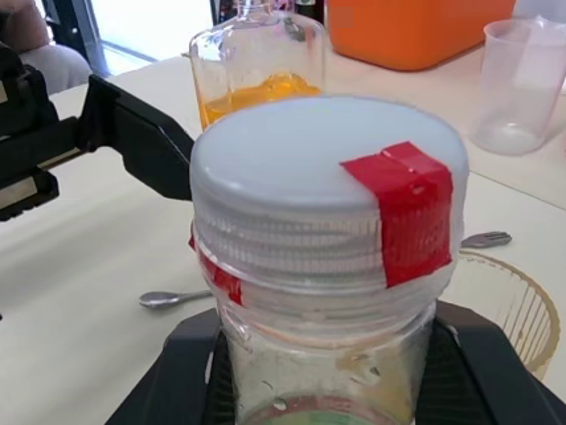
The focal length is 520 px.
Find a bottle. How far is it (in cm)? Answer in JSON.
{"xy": [263, 56], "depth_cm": 36.4}
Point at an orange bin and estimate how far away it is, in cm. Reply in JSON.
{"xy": [396, 16], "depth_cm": 55.2}
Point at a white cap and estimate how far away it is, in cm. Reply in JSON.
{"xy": [287, 221], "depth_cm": 6.0}
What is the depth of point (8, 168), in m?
0.18
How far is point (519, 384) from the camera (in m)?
0.07
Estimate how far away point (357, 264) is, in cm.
6.2
